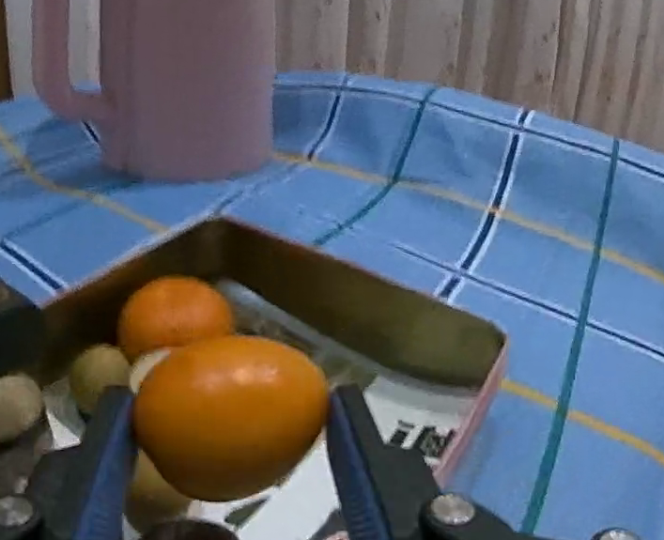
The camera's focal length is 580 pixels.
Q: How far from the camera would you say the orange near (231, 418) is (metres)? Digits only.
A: 0.105
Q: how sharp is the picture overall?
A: a bit soft and grainy
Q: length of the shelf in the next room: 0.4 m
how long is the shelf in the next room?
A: the shelf in the next room is 0.4 m long.
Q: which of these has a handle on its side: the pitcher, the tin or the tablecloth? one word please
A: pitcher
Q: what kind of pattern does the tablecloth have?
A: it has a checked pattern of crossing lines.
